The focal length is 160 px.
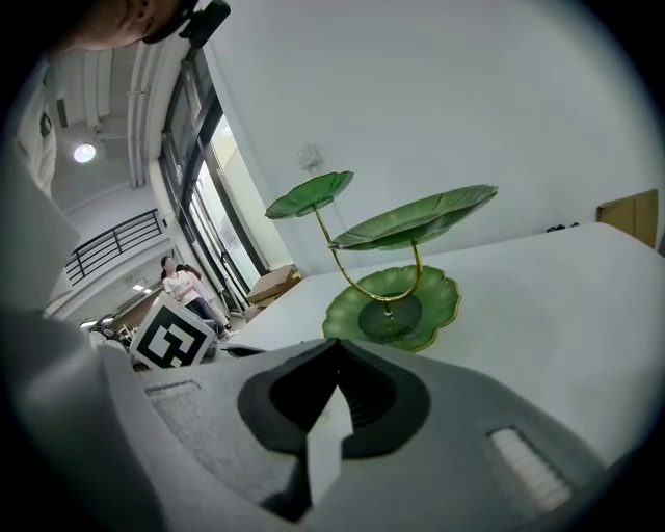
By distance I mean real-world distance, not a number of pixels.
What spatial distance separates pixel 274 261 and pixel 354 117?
4.569 feet

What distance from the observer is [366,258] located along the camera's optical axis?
0.67 metres

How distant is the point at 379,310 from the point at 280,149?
76.8 cm

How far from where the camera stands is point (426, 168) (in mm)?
415

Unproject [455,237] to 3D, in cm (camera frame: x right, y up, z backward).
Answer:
(40.9, 8.4, -45.6)

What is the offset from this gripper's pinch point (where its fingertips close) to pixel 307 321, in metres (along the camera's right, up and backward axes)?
(-0.071, -0.112, -0.309)

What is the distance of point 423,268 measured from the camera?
0.30 m

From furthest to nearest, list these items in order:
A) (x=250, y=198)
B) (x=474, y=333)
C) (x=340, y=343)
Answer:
(x=250, y=198)
(x=474, y=333)
(x=340, y=343)

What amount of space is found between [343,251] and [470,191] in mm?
578

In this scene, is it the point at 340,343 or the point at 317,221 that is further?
the point at 317,221

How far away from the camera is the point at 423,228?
0.308ft

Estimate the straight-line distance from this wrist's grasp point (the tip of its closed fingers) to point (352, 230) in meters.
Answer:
0.18

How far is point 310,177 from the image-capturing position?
0.62m

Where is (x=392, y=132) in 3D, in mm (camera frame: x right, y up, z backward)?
(184, 420, -407)

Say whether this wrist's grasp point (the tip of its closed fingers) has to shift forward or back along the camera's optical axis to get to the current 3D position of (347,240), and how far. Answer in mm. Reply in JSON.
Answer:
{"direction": "forward", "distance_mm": 106}

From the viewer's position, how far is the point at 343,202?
1.985 feet

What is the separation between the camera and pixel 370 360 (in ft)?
0.24

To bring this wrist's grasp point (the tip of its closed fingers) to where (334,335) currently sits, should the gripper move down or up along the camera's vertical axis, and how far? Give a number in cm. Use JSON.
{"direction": "down", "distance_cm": 7.3}

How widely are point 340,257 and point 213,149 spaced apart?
1950mm

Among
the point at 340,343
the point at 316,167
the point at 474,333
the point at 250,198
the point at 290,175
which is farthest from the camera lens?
the point at 250,198

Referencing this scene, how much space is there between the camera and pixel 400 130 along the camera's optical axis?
0.39 meters

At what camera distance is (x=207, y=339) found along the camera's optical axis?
0.11m

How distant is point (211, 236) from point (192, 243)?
61.65 inches

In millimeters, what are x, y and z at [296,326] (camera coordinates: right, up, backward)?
(-108, -181, -414)

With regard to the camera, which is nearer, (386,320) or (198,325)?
(198,325)

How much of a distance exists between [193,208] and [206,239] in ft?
1.86

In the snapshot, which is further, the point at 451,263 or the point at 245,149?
the point at 245,149
